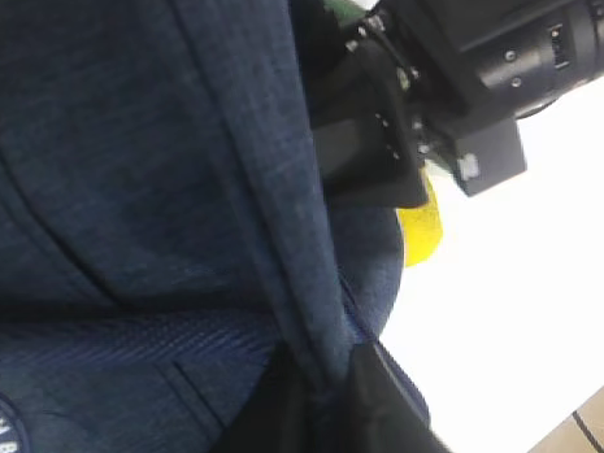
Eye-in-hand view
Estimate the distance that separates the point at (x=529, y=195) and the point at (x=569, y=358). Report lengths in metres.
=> 0.122 metres
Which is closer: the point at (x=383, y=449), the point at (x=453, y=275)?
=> the point at (x=383, y=449)
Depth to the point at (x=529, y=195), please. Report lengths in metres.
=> 0.423 metres
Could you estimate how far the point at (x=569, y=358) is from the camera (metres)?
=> 0.449 metres
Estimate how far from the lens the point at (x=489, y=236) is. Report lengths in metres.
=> 0.411 metres
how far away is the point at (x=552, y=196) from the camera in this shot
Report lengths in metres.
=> 0.432 metres
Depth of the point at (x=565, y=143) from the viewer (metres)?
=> 0.434 metres
